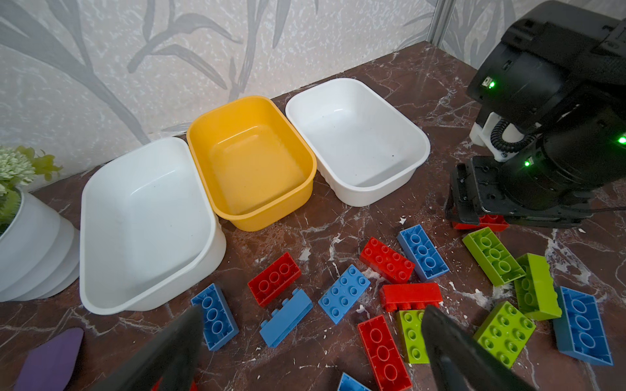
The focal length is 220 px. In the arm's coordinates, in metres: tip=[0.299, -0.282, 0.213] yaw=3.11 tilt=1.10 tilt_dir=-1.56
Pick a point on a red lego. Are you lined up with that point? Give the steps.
Red lego: at (385, 361)
Going straight down, the gripper lands at: (324, 349)
Error right in the image ≈ 0.066 m
Error up in the image ≈ -0.012 m
Image right, in the arm's axes = (cos(yaw), sin(yaw)) = (cos(3.11), sin(3.11)) = (-1.000, 0.032)
Image up, in the arm's axes = (-sin(yaw), cos(yaw)) = (-0.032, -1.000)
Move = error right × image right + error up × image up = 0.066 × (-1.000, 0.032) + (-0.012) × (-0.032, -1.000) = (-0.066, 0.014) m
Target = tip + move = (0.299, -0.282) + (-0.066, 0.014) = (0.233, -0.268) m
Length of the move = √((-0.066)² + 0.014²) = 0.067 m
Lined up (within 0.02 m)? 0.067 ≥ 0.02, so no
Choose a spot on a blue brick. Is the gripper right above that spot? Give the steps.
Blue brick: at (340, 297)
Going straight down, the gripper lands at: (324, 349)
Error right in the image ≈ 0.022 m
Error up in the image ≈ 0.049 m
Image right, in the arm's axes = (cos(yaw), sin(yaw)) = (cos(3.11), sin(3.11)) = (-1.000, 0.032)
Image up, in the arm's axes = (-sin(yaw), cos(yaw)) = (-0.032, -1.000)
Move = error right × image right + error up × image up = 0.022 × (-1.000, 0.032) + 0.049 × (-0.032, -1.000) = (-0.024, -0.048) m
Target = tip + move = (0.299, -0.282) + (-0.024, -0.048) = (0.275, -0.330) m
Length of the move = √((-0.024)² + (-0.048)²) = 0.054 m
Lined up (within 0.02 m)? 0.054 ≥ 0.02, so no
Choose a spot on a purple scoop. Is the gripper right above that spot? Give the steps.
Purple scoop: at (51, 360)
Going straight down, the gripper lands at: (324, 349)
Error right in the image ≈ -0.324 m
Error up in the image ≈ -0.005 m
Image right, in the arm's axes = (cos(yaw), sin(yaw)) = (cos(3.11), sin(3.11)) = (-1.000, 0.032)
Image up, in the arm's axes = (-sin(yaw), cos(yaw)) = (-0.032, -1.000)
Move = error right × image right + error up × image up = -0.324 × (-1.000, 0.032) + (-0.005) × (-0.032, -1.000) = (0.324, -0.005) m
Target = tip + move = (0.299, -0.282) + (0.324, -0.005) = (0.623, -0.287) m
Length of the move = √(0.324² + (-0.005)²) = 0.324 m
Lined up (within 0.02 m)? 0.324 ≥ 0.02, so no
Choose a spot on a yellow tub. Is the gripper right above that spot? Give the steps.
Yellow tub: at (253, 156)
Going straight down, the gripper lands at: (324, 349)
Error right in the image ≈ -0.124 m
Error up in the image ≈ 0.295 m
Image right, in the arm's axes = (cos(yaw), sin(yaw)) = (cos(3.11), sin(3.11)) = (-1.000, 0.032)
Image up, in the arm's axes = (-sin(yaw), cos(yaw)) = (-0.032, -1.000)
Move = error right × image right + error up × image up = -0.124 × (-1.000, 0.032) + 0.295 × (-0.032, -1.000) = (0.115, -0.299) m
Target = tip + move = (0.299, -0.282) + (0.115, -0.299) = (0.414, -0.581) m
Length of the move = √(0.115² + (-0.299)²) = 0.320 m
Lined up (within 0.02 m)? 0.320 ≥ 0.02, so no
